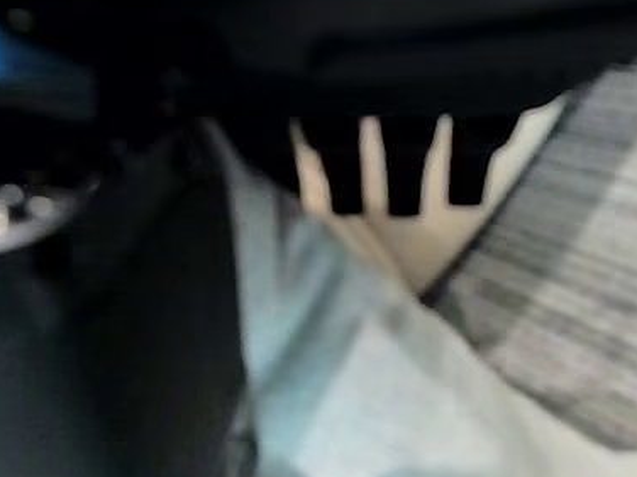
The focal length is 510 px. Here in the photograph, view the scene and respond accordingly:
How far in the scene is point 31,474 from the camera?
7.3 centimetres

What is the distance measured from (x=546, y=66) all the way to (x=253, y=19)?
0.036 m

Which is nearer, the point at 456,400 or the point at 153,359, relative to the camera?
the point at 153,359

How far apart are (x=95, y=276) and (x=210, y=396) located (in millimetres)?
35

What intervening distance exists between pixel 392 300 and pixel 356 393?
46 millimetres

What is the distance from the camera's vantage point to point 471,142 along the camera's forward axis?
0.340ft

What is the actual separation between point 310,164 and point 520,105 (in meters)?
0.159

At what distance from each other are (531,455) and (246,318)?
0.452 feet

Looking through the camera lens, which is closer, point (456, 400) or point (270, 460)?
point (270, 460)

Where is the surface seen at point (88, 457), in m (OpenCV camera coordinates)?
(-0.029, 0.028, 0.072)

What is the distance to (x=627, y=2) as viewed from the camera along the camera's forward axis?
0.167 ft

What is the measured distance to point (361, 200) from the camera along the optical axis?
0.417 feet

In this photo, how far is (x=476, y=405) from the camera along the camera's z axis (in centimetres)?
16.8

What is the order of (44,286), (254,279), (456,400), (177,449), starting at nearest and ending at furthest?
1. (44,286)
2. (177,449)
3. (254,279)
4. (456,400)

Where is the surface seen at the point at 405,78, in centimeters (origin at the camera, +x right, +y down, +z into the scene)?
(1.1, -2.1, 6.5)

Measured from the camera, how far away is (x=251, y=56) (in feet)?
0.204

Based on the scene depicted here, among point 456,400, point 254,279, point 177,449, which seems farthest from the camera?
point 456,400

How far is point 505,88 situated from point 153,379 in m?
0.063

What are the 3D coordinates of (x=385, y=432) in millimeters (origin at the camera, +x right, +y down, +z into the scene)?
(18, 52, 138)

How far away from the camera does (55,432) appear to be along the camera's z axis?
0.069 meters

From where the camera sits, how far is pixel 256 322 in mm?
117

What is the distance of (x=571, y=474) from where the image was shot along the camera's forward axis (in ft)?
0.640

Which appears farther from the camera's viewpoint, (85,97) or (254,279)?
(254,279)
